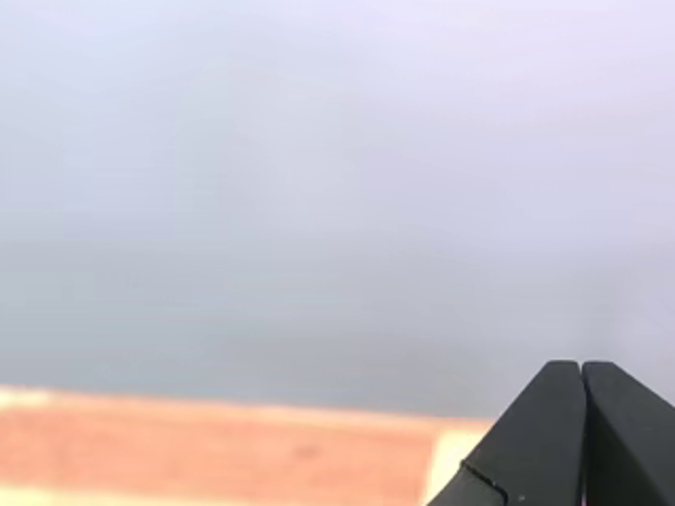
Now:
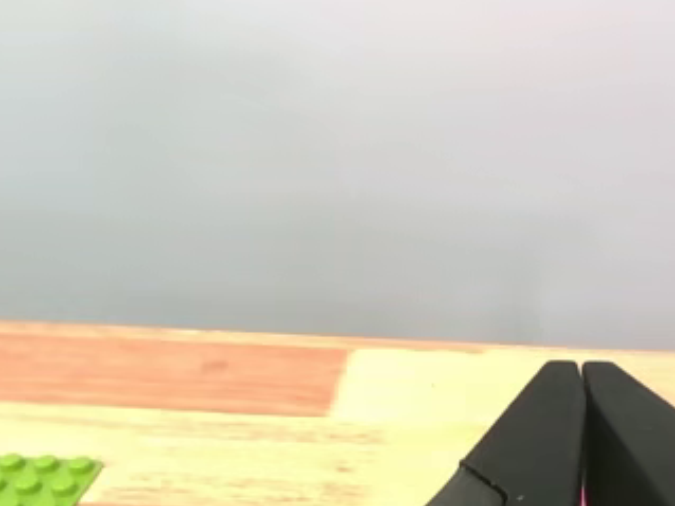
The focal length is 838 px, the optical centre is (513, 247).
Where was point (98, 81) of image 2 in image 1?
[188, 129]
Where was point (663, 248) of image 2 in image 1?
out of view
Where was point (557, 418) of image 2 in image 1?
on the gripper
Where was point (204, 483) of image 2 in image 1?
out of view
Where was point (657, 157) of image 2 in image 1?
out of view
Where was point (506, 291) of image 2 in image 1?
[587, 332]
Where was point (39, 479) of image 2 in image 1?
out of view
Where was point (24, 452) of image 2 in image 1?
out of view
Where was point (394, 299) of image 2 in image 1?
[475, 340]
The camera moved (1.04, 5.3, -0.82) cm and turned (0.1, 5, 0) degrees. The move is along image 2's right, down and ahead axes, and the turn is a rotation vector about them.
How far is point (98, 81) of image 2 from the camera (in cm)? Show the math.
Match in image 1: (188, 129)
Lens distortion: small
With the camera's turn undone = (188, 129) rotated by (-0.1, -5, 0) degrees = (101, 126)
Disparity in y = 126 - 81 = 45 px
Pixels from centre = 126 - 247 = -121 px
Depth = (focal length * move down - pixels from centre * move ahead) / disparity = (838 * 5.3 - (-121) * (-0.82)) / 45 = (4441.4 - 99.22) / 45 = 4342.18 / 45 = 96.5 cm
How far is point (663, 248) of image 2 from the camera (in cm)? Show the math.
Match in image 1: out of view, so can't triangulate
Estimated depth ~ 103.9 cm
